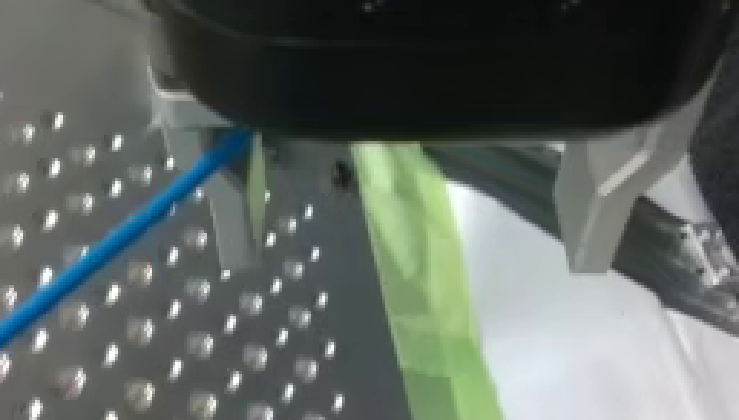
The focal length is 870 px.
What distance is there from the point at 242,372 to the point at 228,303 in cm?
2.4

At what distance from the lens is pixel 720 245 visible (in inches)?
24.09

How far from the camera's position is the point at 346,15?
81mm

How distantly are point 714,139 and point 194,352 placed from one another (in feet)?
1.743

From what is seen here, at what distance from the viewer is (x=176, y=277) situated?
27.1cm

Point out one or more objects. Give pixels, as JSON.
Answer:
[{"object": "blue cable", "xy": [4, 329]}]

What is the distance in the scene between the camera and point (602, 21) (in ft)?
0.272

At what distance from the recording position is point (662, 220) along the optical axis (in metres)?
0.595

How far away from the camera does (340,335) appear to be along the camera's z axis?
305 millimetres

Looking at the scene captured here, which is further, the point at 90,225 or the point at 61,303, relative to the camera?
the point at 90,225

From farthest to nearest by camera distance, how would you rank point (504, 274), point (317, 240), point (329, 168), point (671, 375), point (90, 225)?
1. point (671, 375)
2. point (504, 274)
3. point (329, 168)
4. point (317, 240)
5. point (90, 225)

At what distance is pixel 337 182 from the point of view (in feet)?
1.172

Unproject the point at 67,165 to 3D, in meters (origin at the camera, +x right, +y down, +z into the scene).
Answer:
(-0.094, -0.014, 0.269)

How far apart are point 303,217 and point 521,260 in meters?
0.133

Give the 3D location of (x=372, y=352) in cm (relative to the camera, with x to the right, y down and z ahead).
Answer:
(0.1, 5.1, 31.1)

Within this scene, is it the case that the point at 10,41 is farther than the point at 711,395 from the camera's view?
No

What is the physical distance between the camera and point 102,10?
325 mm

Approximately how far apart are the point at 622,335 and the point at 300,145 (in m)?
0.203
